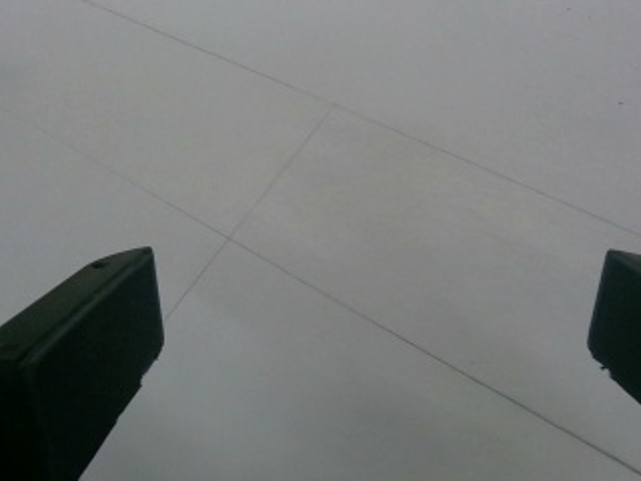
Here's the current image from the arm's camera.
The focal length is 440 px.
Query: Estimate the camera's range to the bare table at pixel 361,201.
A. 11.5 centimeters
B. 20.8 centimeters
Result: B
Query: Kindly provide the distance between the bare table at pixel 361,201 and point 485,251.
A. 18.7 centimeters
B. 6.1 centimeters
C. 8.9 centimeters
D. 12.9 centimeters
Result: B
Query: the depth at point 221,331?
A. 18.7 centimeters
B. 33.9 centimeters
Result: A
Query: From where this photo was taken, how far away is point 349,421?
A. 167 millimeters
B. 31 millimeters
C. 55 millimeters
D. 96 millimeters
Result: A
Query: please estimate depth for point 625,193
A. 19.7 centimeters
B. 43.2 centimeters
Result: A
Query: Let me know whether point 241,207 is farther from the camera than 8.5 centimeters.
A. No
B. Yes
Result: B
